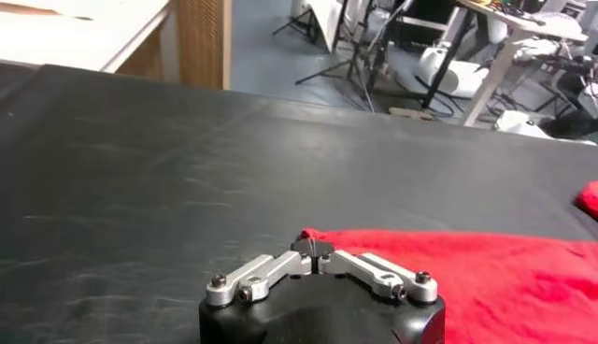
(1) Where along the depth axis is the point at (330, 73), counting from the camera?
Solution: About 8.0 ft.
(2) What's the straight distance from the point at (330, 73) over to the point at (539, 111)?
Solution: About 4.8 ft.
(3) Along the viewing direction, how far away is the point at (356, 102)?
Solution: About 7.0 ft.
